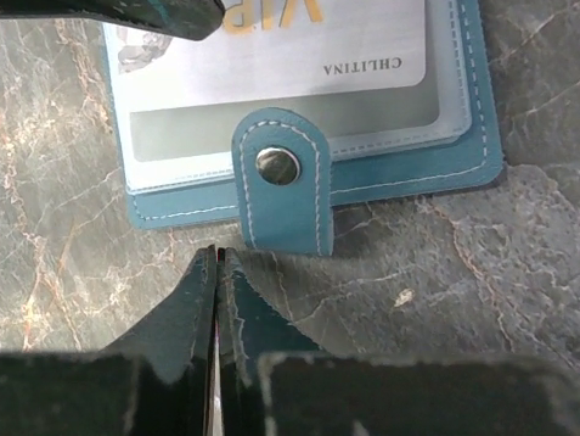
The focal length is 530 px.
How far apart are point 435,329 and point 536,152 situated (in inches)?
1.90

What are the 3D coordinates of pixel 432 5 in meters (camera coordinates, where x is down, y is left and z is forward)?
(-0.046, -0.030, 0.116)

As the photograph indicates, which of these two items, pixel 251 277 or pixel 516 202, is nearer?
pixel 516 202

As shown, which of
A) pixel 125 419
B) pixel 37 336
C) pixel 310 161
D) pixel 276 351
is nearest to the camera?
pixel 125 419

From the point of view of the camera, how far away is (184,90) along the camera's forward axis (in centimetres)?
14.1

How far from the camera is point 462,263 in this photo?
5.25 inches

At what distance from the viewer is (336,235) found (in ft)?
0.472

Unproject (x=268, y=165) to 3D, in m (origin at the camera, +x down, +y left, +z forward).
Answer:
(-0.011, 0.005, 0.111)

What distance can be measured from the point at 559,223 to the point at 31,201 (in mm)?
166

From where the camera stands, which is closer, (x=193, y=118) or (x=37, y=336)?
(x=193, y=118)

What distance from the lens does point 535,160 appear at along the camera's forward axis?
124 mm

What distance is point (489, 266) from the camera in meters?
0.131

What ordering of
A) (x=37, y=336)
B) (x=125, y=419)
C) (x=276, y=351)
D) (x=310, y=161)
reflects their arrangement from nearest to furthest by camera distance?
1. (x=125, y=419)
2. (x=276, y=351)
3. (x=310, y=161)
4. (x=37, y=336)

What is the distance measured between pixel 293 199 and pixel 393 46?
0.041 meters

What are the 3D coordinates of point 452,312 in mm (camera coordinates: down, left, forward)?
(23, -39, 136)

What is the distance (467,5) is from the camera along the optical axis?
0.387ft

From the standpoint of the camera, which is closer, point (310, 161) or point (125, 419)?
point (125, 419)

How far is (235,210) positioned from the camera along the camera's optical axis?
145 millimetres

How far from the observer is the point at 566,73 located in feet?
0.393

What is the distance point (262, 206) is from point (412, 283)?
4.6cm

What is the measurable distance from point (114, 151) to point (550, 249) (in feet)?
0.412

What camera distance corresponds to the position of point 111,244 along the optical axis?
0.567 ft

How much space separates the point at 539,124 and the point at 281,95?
58 millimetres
